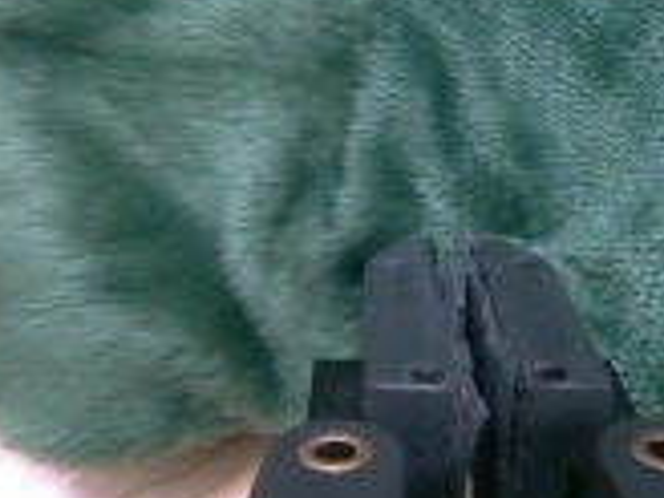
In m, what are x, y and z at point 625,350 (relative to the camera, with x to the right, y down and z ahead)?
(0.032, 0.011, 0.095)

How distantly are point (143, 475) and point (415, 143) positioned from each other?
70 mm

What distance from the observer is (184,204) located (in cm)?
12.0

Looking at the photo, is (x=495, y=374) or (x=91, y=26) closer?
(x=495, y=374)

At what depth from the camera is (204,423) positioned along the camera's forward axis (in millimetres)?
103

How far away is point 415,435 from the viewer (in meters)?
0.07

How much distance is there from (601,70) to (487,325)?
0.06m

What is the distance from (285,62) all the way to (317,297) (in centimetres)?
3.9

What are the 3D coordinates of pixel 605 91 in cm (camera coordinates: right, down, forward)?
(3.8, -2.2, 12.0)

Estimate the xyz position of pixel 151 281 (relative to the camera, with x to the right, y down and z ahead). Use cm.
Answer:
(-2.3, 0.4, 11.5)

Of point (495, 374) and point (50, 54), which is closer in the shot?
point (495, 374)

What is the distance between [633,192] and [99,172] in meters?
0.07

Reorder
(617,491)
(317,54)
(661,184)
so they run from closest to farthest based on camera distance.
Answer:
(617,491)
(661,184)
(317,54)

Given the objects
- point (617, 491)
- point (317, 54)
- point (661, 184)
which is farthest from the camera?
point (317, 54)

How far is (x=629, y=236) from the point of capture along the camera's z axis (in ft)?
0.33

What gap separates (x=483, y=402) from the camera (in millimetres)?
83

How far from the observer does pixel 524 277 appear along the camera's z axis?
8.9cm

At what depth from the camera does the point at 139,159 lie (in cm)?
12.0

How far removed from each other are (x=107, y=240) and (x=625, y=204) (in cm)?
6.5

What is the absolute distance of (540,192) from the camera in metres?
0.11

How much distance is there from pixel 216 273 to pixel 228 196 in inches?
0.54

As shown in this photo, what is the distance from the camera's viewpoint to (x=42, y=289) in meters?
0.11
